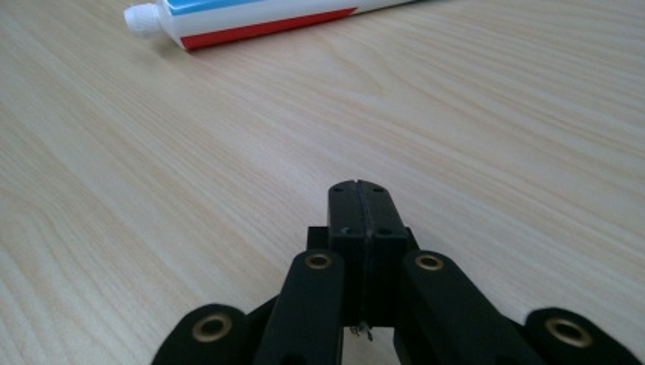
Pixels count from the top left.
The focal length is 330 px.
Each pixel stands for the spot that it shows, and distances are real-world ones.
[request] The point at (636, 234) and the point at (26, 266): distance? A rough figure will do. Tell me briefly.
[reply] Best guess: 25 centimetres.
[request] am i right that the point at (19, 52) is further from camera than the point at (40, 335)
Answer yes or no.
[reply] yes
[request] Looking from the camera, how much further away is the point at (92, 155) than the point at (636, 234)? A rough figure will do. Tell me briefly.
[reply] Estimated 4 centimetres.
[request] Compute the depth of the point at (514, 263) in camera coordinates. A rough figure will do. Tell me briefly.
[reply] 13 centimetres, roughly.
